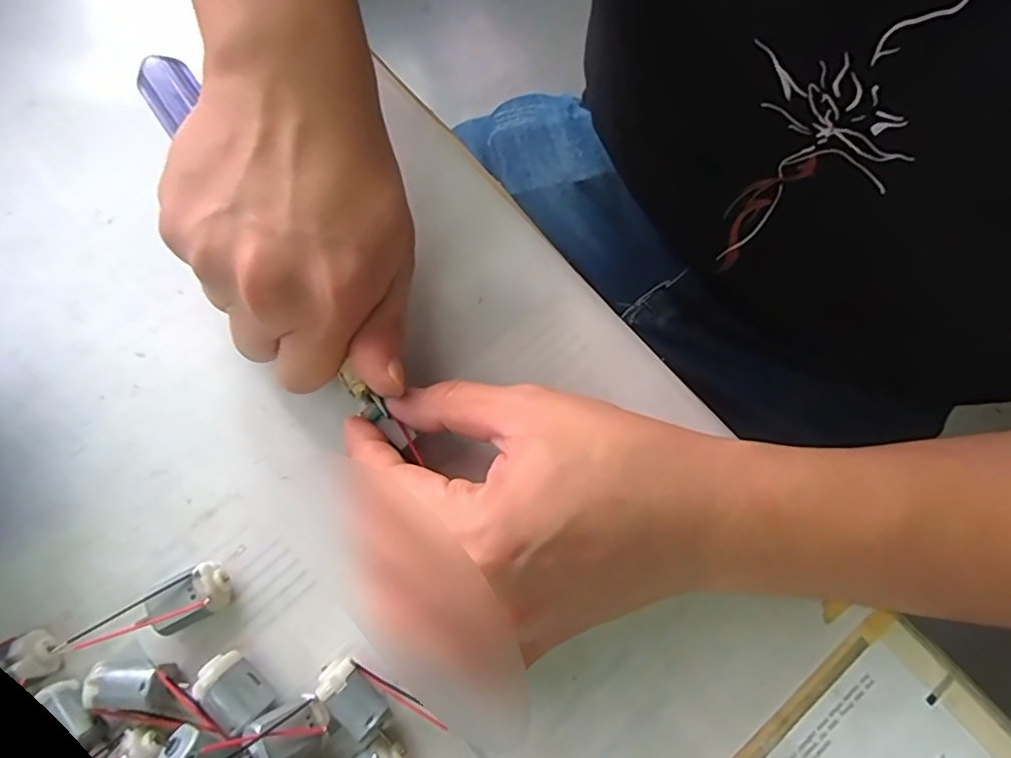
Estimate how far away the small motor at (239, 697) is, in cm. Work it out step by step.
Endpoints: (207, 662), (255, 719)
True span ≈ 2.7 cm
Span in the image = √((255 - 207)² + (719 - 662)²) = 75 px
Focal length ≈ 570 px
Distance from the camera = focal length · true span / span in the image = 570 · 2.7 / 75 = 20.5 cm
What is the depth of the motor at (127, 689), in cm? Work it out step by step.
Endpoints: (86, 675), (183, 680)
True span ≈ 3.5 cm
Span in the image = √((183 - 86)² + (680 - 675)²) = 97 px
Distance from the camera = focal length · true span / span in the image = 570 · 3.5 / 97 = 20.6 cm
